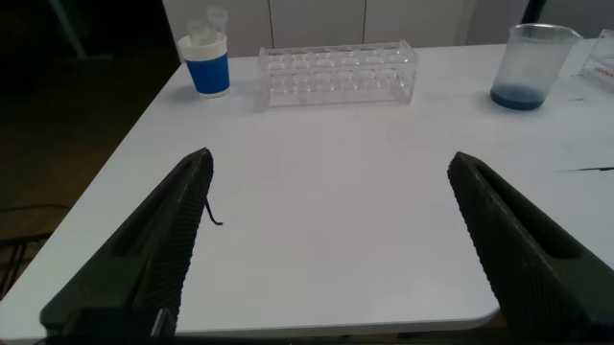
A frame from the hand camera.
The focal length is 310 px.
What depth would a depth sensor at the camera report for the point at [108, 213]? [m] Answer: 0.342
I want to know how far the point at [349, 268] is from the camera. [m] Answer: 0.276
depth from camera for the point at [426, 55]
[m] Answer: 0.642
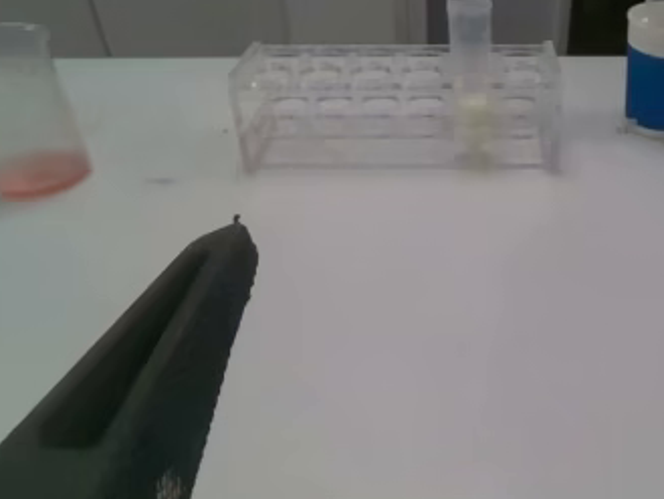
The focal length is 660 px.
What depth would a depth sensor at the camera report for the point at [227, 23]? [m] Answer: 1.459
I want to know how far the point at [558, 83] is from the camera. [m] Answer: 0.463
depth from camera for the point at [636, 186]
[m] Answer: 0.448
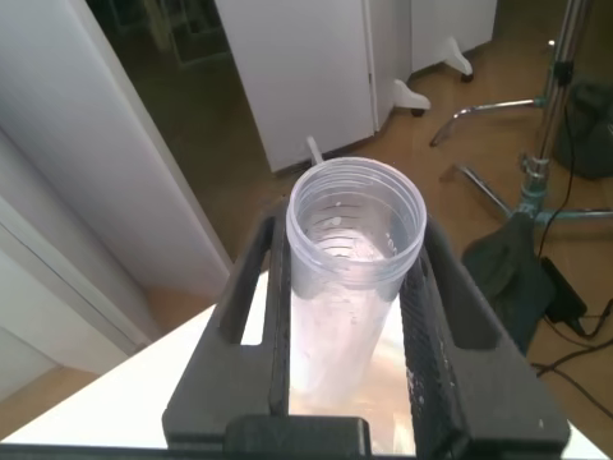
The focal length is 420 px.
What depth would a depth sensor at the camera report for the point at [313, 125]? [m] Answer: 1.379
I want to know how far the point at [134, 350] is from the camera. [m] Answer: 0.945
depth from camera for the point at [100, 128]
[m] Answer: 0.789
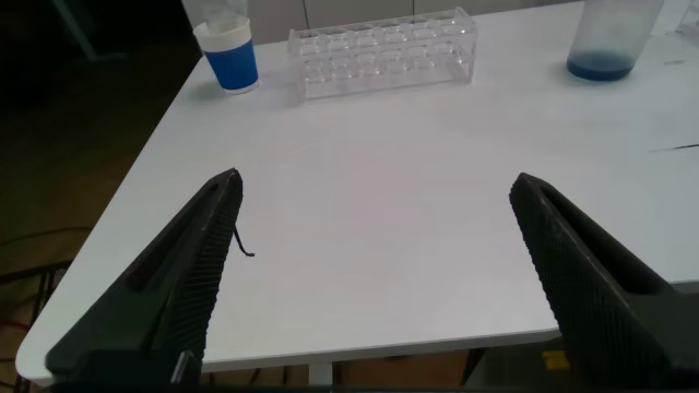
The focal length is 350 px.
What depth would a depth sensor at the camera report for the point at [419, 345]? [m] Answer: 0.242
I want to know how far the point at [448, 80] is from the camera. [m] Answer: 0.479
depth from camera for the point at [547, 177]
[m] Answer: 0.335
